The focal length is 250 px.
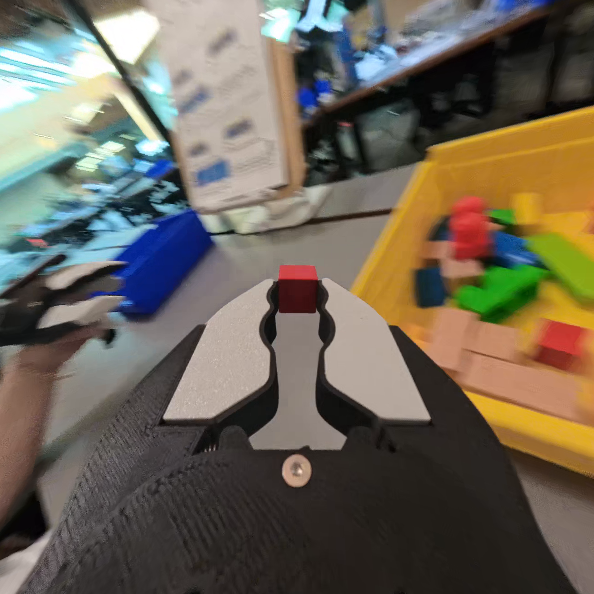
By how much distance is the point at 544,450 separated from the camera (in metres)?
0.144

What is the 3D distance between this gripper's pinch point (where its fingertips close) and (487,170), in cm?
30.2

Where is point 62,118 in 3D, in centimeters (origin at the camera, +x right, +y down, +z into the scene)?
(-404.3, -307.7, 429.9)

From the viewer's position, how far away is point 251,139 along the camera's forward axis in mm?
461

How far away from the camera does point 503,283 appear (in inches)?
8.65

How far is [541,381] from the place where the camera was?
168 mm

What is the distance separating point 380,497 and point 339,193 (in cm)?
60.5

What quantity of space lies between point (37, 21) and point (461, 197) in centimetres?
630.8

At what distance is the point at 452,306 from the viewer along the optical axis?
0.265 meters

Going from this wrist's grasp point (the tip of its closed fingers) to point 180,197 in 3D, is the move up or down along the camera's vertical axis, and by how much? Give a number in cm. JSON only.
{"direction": "up", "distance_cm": 141.9}

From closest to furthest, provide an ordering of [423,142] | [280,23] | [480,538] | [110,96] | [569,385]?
[480,538] → [569,385] → [423,142] → [280,23] → [110,96]

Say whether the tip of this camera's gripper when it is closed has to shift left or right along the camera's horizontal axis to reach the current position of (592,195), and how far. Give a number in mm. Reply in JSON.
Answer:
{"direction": "right", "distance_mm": 310}

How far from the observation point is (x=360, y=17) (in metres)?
2.905

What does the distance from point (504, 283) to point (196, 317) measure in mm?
455

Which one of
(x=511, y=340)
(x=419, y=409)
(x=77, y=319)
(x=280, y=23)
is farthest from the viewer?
(x=280, y=23)

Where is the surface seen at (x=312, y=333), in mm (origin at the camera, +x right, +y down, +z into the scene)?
(20, 48, 325)

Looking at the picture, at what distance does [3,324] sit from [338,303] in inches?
16.46

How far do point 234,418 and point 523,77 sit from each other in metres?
3.604

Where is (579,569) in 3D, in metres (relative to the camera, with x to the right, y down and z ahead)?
(0.152, 0.146, 0.134)

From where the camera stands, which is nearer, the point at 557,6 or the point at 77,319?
the point at 77,319

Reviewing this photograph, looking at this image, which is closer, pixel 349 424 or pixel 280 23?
pixel 349 424

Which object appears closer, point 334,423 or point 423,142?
point 334,423

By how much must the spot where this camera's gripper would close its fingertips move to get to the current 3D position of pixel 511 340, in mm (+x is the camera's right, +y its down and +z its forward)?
(165, 41, 47)

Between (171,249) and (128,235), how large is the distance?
0.975 metres

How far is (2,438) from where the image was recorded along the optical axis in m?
0.319

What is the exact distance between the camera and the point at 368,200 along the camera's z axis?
1.634 feet

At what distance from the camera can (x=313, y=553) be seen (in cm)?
4.0
